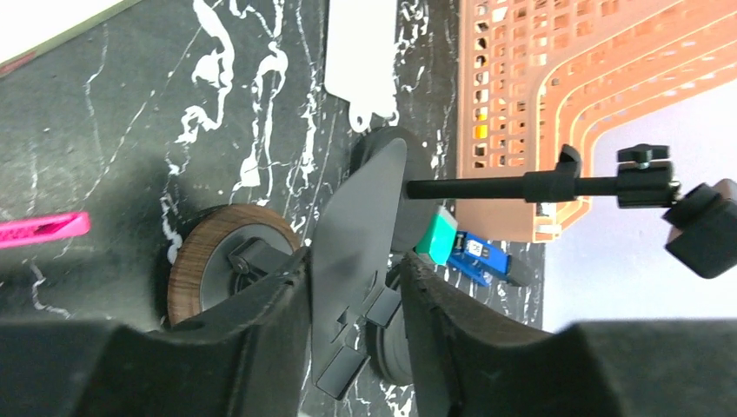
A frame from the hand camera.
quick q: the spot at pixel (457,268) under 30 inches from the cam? Yes
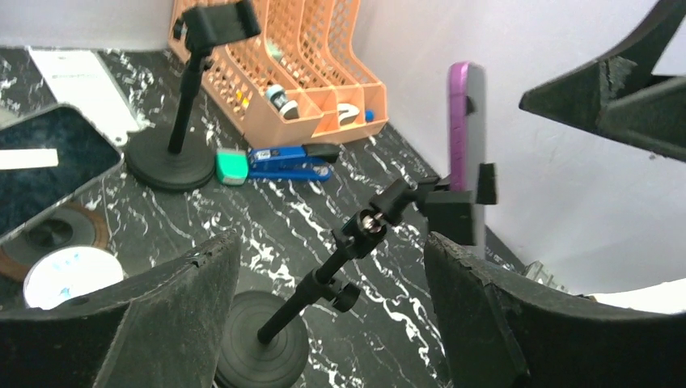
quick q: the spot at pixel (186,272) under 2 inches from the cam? No
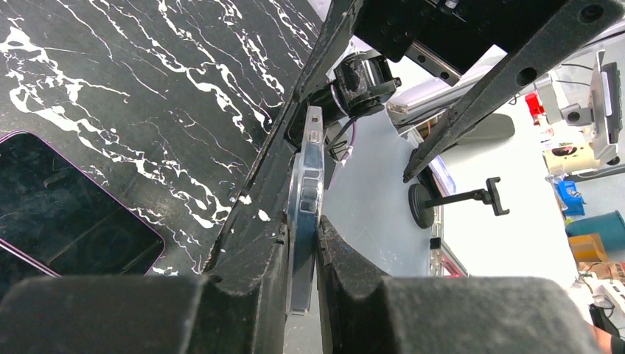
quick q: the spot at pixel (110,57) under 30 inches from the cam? Yes
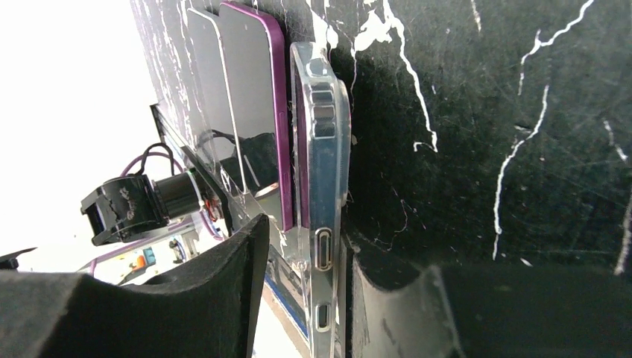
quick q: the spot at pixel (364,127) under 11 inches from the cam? Yes
